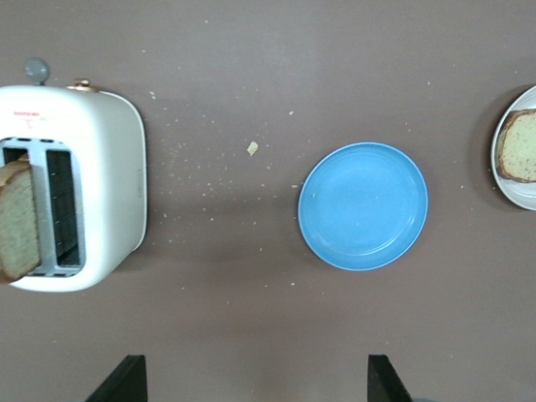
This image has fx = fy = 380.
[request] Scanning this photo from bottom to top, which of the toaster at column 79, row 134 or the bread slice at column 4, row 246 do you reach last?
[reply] the toaster
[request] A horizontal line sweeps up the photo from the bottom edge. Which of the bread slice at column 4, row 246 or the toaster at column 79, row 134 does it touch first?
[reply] the bread slice
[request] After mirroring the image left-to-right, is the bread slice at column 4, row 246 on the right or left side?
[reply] right
